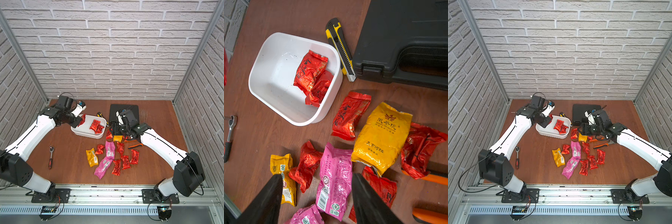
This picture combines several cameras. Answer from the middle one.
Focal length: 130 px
Centering the tool tip on the loose tea bags @ [381, 135] calls for a sideways translation of 4 inches to the right.
Projected onto the approach axis, the distance from the fingertips to the loose tea bags @ [381, 135] comes to 4 inches.
